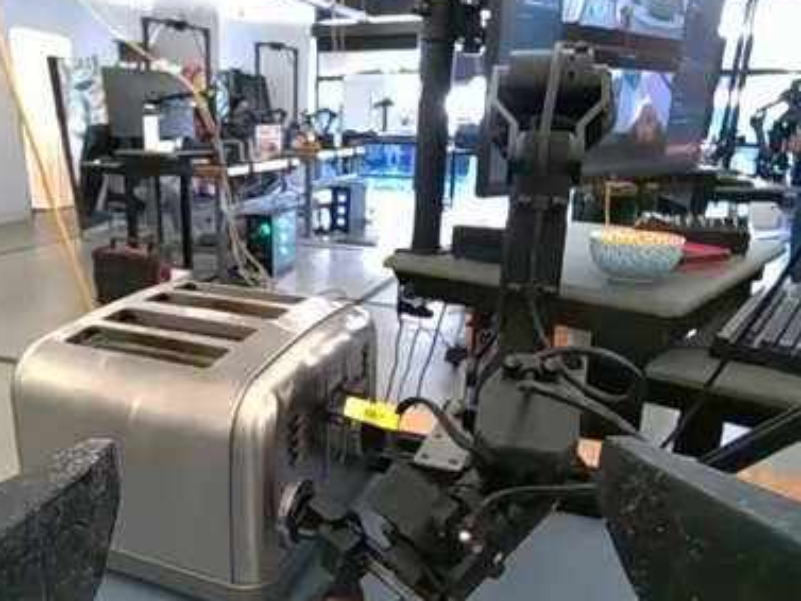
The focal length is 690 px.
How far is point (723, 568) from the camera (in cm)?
8.1
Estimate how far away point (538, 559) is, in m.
0.650
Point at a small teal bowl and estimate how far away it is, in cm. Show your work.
Pixel: (638, 255)
Edges: (591, 255), (680, 255)
Apparent span = 680 − 591 = 89 px
Actual span ≈ 12.7 cm
Depth = focal length × actual span ÷ apparent span = 690 × 12.7 ÷ 89 = 98.5 cm
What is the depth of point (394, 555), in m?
0.425
